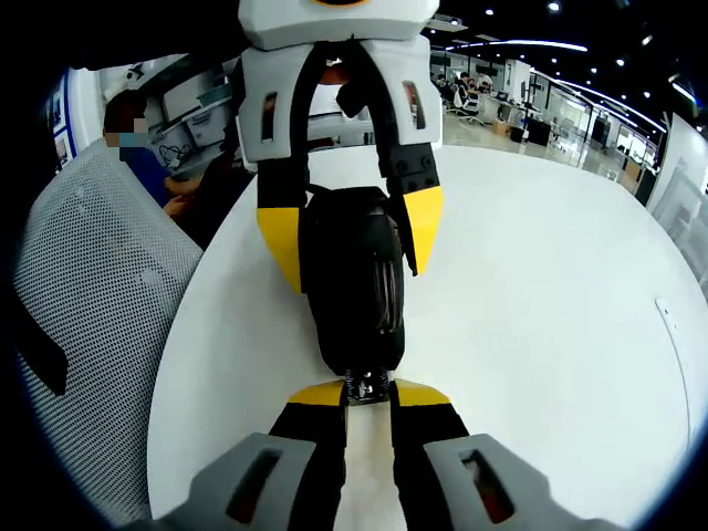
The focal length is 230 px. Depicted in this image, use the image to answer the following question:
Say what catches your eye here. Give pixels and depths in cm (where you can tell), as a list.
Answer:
- mesh chair [89,288]
- blade hook [366,385]: 11.4 cm

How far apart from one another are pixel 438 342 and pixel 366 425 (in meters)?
0.070

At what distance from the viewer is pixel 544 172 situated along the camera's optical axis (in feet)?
1.168

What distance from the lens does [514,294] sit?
0.162 m

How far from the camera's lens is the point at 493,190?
0.915ft

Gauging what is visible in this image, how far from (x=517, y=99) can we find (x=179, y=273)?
5.516 meters

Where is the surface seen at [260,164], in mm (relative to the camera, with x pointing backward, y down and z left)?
(-92, -49, 46)

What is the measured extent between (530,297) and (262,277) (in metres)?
0.230

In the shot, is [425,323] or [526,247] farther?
[526,247]

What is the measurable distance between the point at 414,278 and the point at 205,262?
213 mm

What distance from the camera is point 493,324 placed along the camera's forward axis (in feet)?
0.481

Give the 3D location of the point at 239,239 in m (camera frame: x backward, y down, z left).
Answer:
(-0.234, -0.036, 0.136)

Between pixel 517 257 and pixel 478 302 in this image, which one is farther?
pixel 517 257

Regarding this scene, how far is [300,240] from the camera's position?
0.110 meters

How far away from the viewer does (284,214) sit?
0.336ft

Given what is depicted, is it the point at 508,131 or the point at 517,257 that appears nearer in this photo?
the point at 517,257

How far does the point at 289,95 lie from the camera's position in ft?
0.260

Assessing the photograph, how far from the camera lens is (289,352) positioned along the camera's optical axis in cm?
14.4
